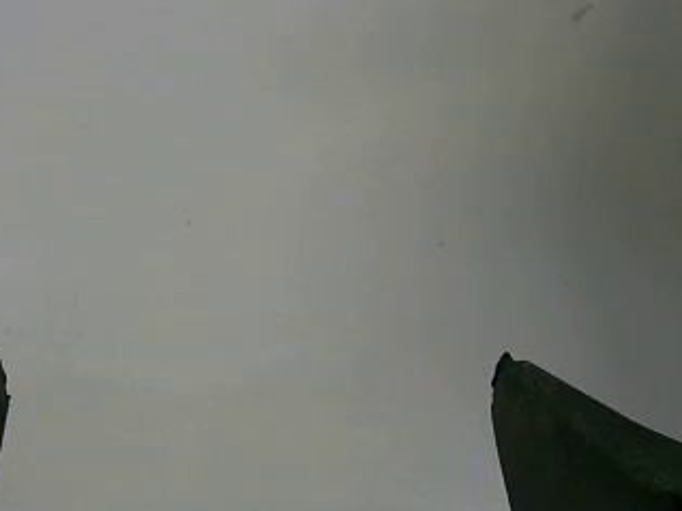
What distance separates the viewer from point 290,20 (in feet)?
1.016

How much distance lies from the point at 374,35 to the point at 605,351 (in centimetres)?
14.0

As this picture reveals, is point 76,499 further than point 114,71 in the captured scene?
No

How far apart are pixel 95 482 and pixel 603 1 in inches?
9.26

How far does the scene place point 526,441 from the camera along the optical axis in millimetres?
131

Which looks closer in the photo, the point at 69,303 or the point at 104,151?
the point at 69,303

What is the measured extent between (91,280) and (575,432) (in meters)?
0.179

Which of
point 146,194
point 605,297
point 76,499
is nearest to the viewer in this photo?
point 76,499

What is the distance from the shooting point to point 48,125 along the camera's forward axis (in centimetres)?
28.8

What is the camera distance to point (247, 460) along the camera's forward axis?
0.718ft

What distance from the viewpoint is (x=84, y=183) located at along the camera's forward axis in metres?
0.272

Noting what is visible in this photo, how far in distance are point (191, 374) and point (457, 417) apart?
7.4cm

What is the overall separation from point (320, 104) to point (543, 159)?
0.248ft

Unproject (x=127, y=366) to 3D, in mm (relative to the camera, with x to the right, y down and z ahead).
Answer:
(-61, 32, 236)

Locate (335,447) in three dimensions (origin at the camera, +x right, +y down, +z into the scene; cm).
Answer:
(-0.2, 5.0, 22.0)

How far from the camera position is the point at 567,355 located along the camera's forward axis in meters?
0.231

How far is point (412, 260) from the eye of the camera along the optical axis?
25.0 cm

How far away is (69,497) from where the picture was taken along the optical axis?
8.47 inches

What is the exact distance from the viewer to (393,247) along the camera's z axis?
253 mm

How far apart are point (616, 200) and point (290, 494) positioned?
0.131 metres

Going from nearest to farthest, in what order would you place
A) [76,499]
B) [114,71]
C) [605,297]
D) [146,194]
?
1. [76,499]
2. [605,297]
3. [146,194]
4. [114,71]

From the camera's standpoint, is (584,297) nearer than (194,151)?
Yes

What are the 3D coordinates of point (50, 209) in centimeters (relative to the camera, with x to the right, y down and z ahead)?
(-9.5, -1.5, 26.8)
